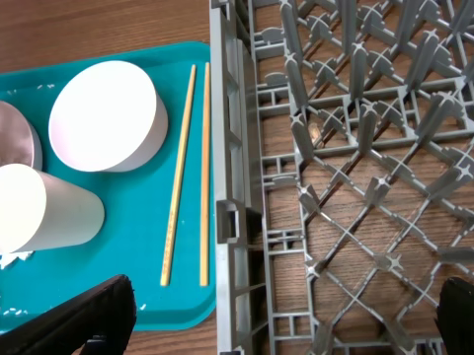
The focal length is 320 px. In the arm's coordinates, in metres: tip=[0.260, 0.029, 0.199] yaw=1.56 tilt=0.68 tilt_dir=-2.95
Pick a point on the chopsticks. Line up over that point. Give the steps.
Chopsticks: at (179, 176)
Going straight down, the gripper lands at: (321, 266)
Offset right in the image ~ -0.147 m
Offset up in the image ~ 0.087 m
Image right, in the arm's axes = (cos(yaw), sin(yaw)) = (cos(1.56), sin(1.56)) = (0.011, 1.000)
Image up, in the arm's axes = (-sin(yaw), cos(yaw)) = (-1.000, 0.011)
Move = offset right * image right + offset up * image up = -0.147 * (0.011, 1.000) + 0.087 * (-1.000, 0.011) = (-0.089, -0.146) m
Target = tip + move = (0.260, 0.029) + (-0.089, -0.146) = (0.171, -0.117) m
Length of the move = sqrt((-0.089)**2 + (-0.146)**2) = 0.171 m
Already lined up (within 0.02 m)? 0.171 >= 0.02, so no
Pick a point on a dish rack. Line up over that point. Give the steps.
Dish rack: at (418, 148)
Going straight down, the gripper lands at: (321, 266)
Offset right in the image ~ 0.089 m
Offset up in the image ~ 0.104 m
Image right, in the arm's axes = (cos(yaw), sin(yaw)) = (cos(1.56), sin(1.56)) = (0.011, 1.000)
Image up, in the arm's axes = (-sin(yaw), cos(yaw)) = (-1.000, 0.011)
Move = offset right * image right + offset up * image up = 0.089 * (0.011, 1.000) + 0.104 * (-1.000, 0.011) = (-0.103, 0.090) m
Target = tip + move = (0.260, 0.029) + (-0.103, 0.090) = (0.157, 0.119) m
Length of the move = sqrt((-0.103)**2 + 0.090**2) = 0.137 m
Already lined up (within 0.02 m)? 0.137 >= 0.02, so no
